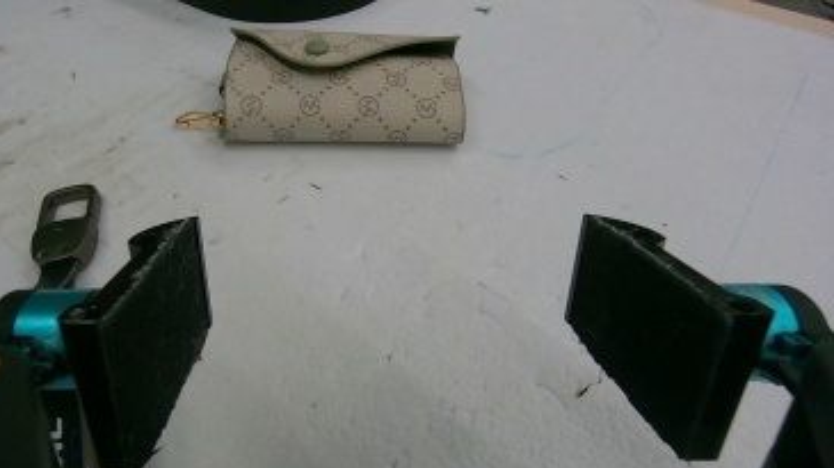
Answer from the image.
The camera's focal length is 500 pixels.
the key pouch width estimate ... 5 centimeters.
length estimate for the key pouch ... 10 centimeters.
